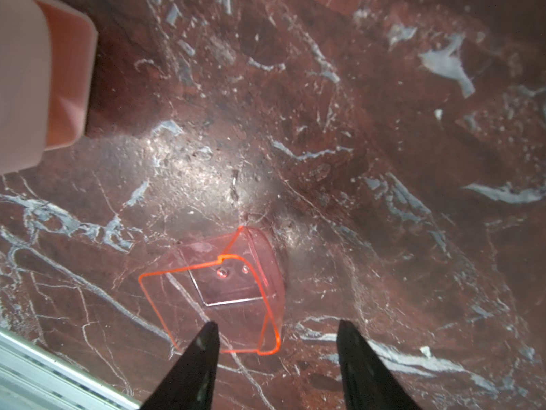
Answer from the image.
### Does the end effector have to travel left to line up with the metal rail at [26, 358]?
yes

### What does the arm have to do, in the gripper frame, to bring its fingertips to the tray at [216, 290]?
The fingertips will meet the tray at [216, 290] after a gripper-frame move of 39mm left, 24mm down and 44mm forward.

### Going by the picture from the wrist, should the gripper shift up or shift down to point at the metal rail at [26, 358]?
The answer is down.

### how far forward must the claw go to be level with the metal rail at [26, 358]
56mm more.

